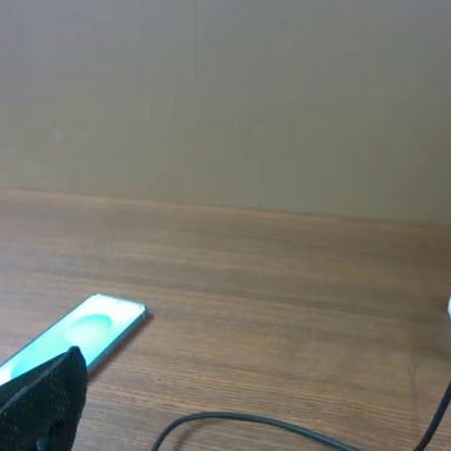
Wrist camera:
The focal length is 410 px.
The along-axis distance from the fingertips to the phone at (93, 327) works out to 8.9 in.
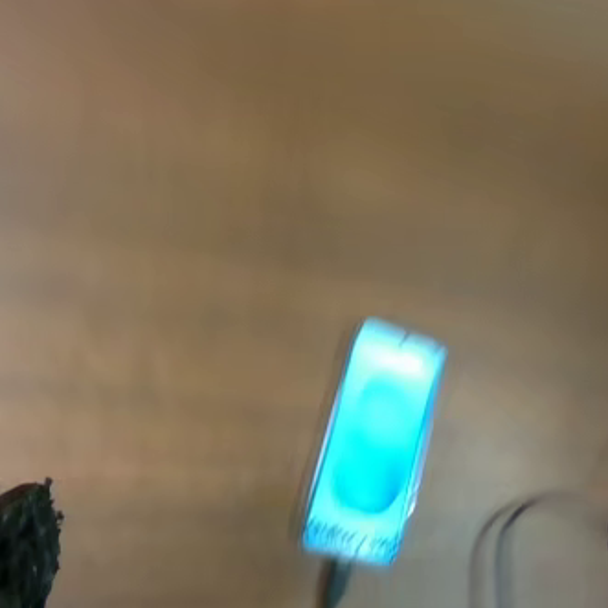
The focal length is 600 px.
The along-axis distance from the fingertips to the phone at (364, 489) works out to 9.2 in.
